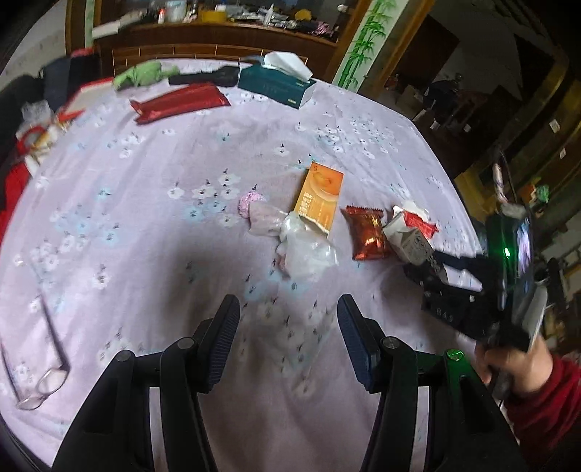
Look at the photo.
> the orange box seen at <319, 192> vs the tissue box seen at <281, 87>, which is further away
tissue box
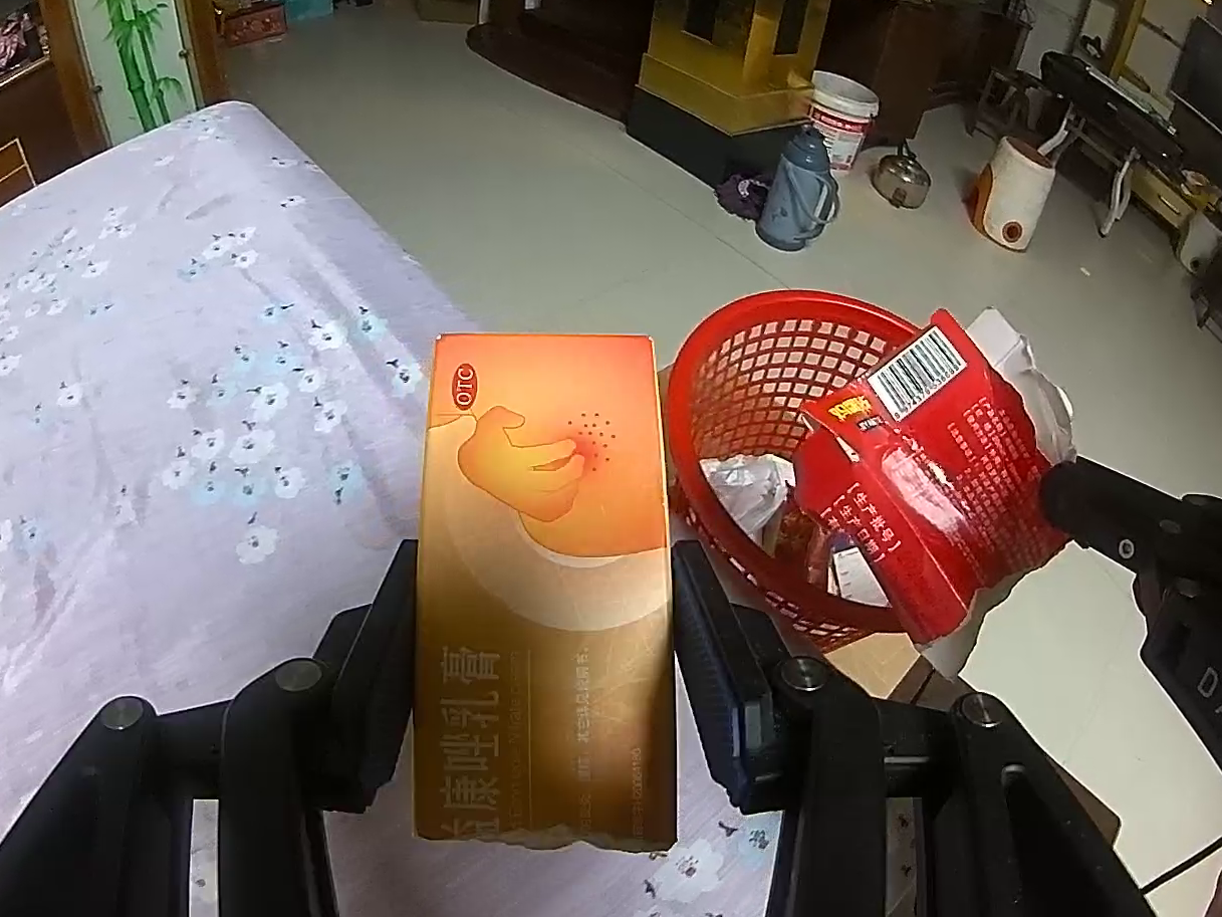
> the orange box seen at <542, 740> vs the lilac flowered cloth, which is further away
lilac flowered cloth
